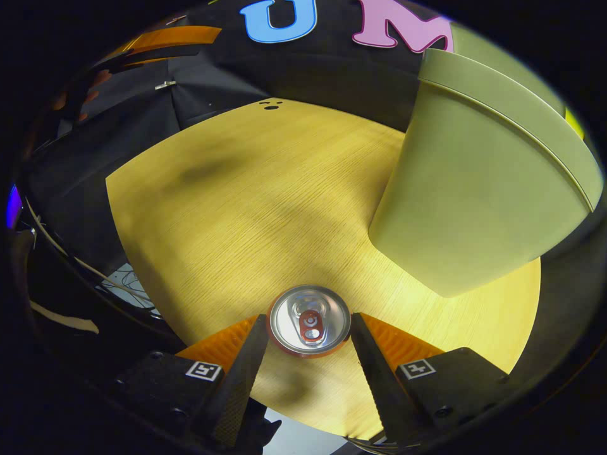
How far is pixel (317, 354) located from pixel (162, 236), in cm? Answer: 28.4
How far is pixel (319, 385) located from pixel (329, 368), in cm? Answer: 2.4
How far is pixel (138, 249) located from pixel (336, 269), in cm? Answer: 30.0
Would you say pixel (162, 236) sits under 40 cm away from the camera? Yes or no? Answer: yes
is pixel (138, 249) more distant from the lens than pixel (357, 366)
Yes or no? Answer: yes
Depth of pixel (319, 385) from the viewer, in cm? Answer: 14.6
